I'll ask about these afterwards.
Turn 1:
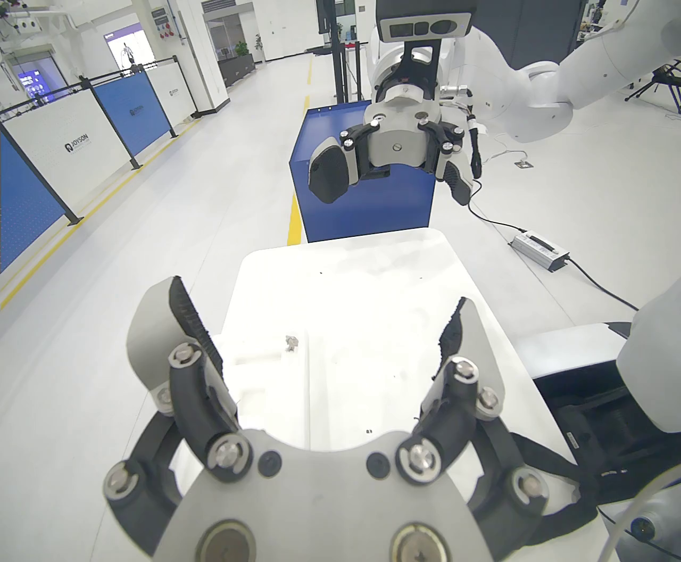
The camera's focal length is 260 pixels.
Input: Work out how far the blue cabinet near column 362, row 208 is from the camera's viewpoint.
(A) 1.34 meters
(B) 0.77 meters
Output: (B)
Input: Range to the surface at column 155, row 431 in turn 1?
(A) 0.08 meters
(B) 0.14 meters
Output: (A)
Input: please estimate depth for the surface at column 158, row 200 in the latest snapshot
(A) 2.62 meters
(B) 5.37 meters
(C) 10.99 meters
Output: (A)
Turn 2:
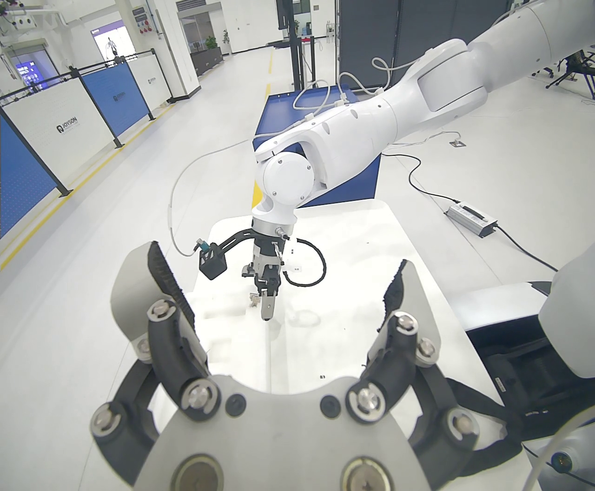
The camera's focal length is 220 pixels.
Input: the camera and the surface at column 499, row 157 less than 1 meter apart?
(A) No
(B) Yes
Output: (A)
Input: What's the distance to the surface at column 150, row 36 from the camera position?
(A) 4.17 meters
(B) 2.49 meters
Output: (A)
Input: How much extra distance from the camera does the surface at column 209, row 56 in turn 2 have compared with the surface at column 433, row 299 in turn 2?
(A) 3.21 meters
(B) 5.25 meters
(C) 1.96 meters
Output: (B)
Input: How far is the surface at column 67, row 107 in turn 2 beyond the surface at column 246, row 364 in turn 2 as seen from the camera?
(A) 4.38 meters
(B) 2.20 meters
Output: (B)
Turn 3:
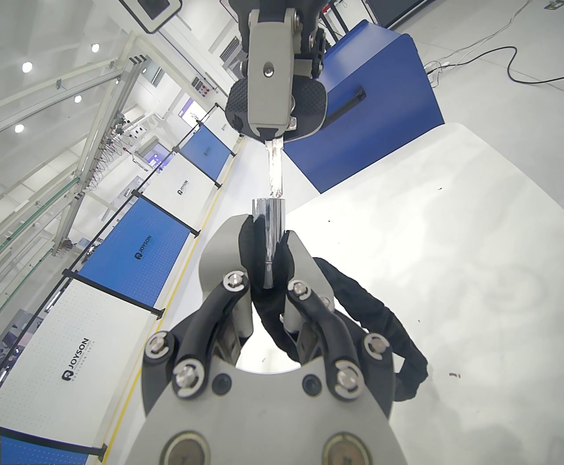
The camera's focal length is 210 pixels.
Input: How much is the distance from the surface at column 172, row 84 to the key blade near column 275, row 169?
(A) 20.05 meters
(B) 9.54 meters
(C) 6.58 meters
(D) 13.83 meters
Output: (C)
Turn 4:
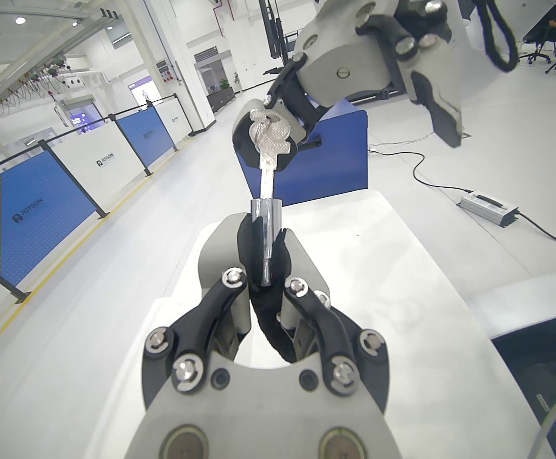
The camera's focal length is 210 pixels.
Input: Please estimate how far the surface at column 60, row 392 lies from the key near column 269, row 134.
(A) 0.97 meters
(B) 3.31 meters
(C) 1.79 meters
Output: (C)
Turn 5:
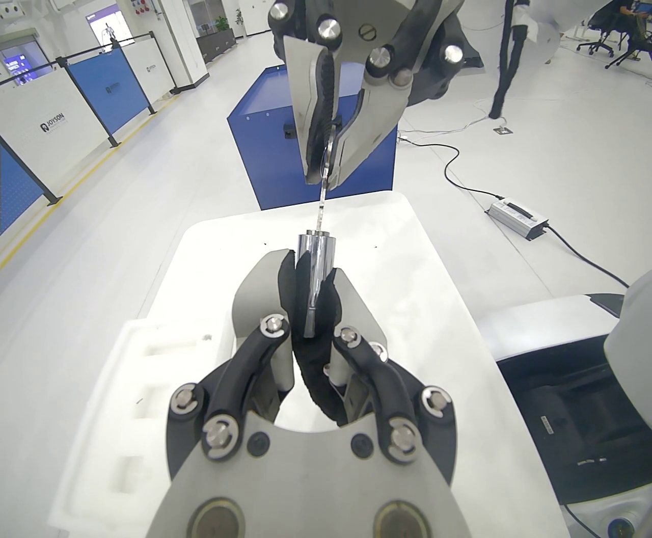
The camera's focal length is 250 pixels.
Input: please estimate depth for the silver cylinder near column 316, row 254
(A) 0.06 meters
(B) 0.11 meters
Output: (B)
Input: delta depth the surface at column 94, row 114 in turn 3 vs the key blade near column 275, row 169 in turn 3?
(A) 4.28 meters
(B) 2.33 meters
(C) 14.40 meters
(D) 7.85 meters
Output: (A)
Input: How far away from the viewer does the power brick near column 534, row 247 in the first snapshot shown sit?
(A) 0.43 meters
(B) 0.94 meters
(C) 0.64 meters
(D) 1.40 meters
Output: (D)
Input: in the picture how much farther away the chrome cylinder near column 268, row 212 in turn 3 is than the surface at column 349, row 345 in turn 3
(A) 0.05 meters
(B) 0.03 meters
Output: (A)
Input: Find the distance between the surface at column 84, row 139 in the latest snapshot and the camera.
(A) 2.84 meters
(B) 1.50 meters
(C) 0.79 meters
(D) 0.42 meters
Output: (A)
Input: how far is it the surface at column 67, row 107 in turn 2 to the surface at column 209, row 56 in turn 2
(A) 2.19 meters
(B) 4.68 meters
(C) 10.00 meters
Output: (B)
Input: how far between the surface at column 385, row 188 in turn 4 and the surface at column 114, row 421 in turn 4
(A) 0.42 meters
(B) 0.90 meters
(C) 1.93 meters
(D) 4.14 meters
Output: (C)
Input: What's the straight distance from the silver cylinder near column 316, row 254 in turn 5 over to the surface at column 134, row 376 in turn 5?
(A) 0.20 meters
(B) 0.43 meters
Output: (B)
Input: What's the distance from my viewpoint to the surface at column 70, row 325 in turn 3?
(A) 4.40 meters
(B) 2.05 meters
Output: (B)
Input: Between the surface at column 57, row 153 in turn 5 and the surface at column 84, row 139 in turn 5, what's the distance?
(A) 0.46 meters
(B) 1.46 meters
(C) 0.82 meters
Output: (A)
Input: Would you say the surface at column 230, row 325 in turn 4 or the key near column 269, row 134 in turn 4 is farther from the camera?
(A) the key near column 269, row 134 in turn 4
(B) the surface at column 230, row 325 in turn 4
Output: (A)
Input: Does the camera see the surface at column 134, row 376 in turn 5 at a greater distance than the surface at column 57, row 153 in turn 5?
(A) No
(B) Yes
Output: (A)
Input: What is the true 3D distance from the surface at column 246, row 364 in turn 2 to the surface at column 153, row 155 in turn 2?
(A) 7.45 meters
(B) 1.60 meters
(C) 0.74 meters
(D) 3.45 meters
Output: (D)
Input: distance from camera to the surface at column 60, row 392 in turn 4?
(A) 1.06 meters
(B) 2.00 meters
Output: (A)
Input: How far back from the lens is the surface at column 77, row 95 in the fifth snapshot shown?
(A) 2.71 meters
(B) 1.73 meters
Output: (A)
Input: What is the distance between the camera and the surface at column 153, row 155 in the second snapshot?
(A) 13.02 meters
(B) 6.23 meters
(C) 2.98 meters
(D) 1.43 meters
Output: (C)
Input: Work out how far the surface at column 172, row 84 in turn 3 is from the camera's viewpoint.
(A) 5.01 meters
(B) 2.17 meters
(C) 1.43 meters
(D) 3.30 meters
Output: (A)
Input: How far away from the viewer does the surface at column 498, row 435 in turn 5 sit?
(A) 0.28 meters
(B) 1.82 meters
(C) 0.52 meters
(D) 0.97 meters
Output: (A)
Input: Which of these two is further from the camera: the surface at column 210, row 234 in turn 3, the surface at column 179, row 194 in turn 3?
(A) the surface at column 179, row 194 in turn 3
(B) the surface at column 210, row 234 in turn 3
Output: (A)
